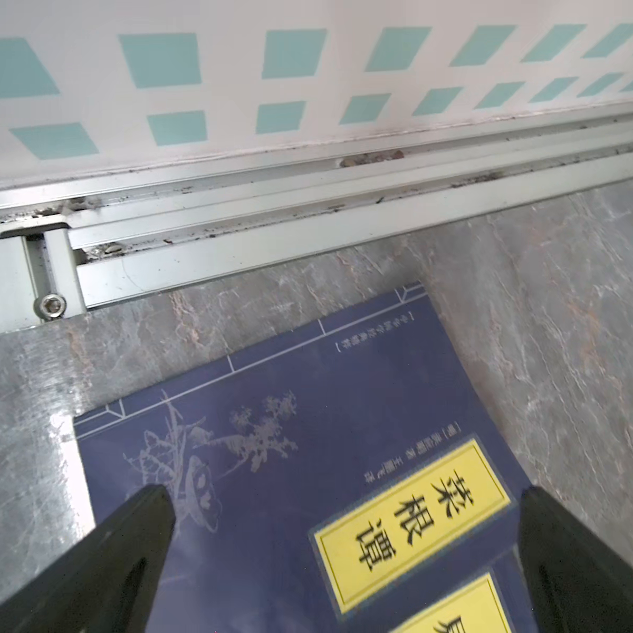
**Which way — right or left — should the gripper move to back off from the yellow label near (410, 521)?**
left

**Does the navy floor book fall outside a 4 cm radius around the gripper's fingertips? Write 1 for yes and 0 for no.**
1

